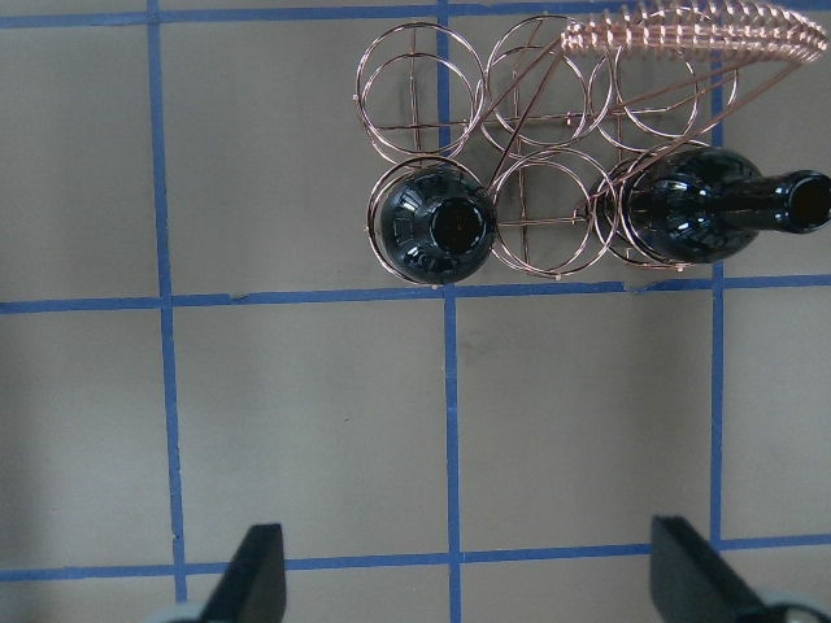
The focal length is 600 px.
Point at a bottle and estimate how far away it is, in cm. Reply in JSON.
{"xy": [436, 210], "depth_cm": 26.4}
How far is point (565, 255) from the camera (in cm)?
52.3
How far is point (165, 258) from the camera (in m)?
0.514
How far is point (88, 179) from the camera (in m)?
0.507
